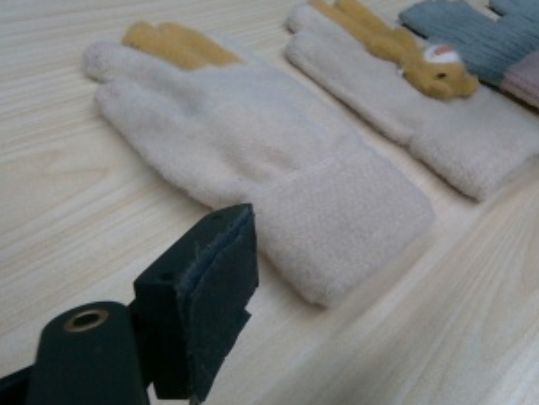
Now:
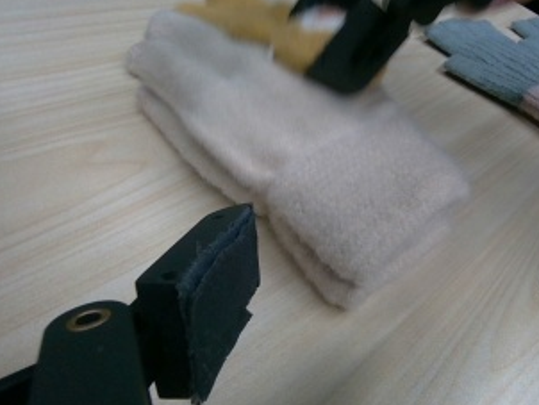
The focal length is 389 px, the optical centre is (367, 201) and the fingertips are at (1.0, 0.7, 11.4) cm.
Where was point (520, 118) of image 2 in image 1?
[501, 97]
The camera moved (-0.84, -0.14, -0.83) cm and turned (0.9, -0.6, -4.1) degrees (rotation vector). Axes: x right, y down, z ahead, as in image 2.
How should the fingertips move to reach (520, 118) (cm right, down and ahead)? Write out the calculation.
In image 1: (501, 97)
Lens distortion: small
With the camera's turn undone = (501, 97) rotated by (-0.9, 0.6, 4.1) degrees = (512, 113)
Shift in x = 512 - 520 = -8 px, too small to triangulate
Depth by eye ≈ 28.5 cm
Right of the camera = (x - centre x) * depth / focal length = (520 - 367) * 28.5 / 389 = 11.2 cm
Down from the camera = (y - centre y) * depth / focal length = (118 - 201) * 28.5 / 389 = -6.1 cm
Offset = (right, down, depth) - fingertips = (11.2, -6.1, 28.5) - (1.0, 0.7, 11.4) = (10.2, -6.8, 17.1) cm
Between the fingers? no
